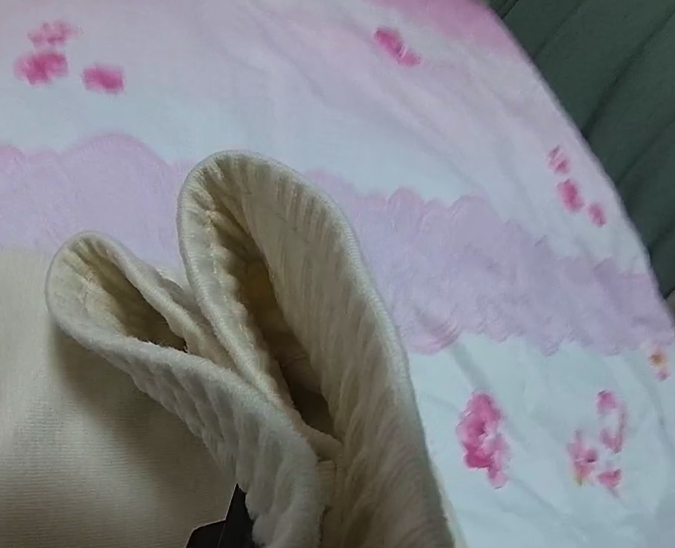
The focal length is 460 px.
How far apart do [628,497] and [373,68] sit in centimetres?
51.6

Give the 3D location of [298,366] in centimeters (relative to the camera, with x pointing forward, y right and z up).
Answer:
(10.9, -0.9, -2.2)

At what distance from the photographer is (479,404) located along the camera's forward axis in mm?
327

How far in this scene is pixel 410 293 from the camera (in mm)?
339

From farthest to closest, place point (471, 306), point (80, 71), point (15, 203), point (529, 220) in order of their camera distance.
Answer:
point (529, 220), point (471, 306), point (80, 71), point (15, 203)

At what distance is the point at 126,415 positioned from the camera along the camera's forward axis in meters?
0.176

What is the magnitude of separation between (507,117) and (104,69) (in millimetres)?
454

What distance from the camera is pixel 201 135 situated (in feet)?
0.973

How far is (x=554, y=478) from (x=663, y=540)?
23.2 centimetres

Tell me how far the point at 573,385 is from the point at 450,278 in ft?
0.562

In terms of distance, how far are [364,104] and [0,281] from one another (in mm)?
327

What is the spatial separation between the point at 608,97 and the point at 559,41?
0.927 feet

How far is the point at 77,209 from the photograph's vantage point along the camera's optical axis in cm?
23.0

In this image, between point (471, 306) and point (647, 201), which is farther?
point (647, 201)

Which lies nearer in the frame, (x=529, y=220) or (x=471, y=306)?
(x=471, y=306)

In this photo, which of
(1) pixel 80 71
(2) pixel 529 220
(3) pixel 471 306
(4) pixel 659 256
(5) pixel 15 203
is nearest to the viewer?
(5) pixel 15 203

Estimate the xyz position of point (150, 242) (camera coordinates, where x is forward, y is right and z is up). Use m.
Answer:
(0.249, -0.106, 0.022)

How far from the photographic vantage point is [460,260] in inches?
14.67

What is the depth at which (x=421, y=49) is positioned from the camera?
1.718ft

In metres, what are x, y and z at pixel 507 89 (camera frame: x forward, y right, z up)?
(0.582, 0.238, 0.272)

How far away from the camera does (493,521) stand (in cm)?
28.0

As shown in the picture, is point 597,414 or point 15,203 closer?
point 15,203

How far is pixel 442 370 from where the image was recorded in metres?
0.325
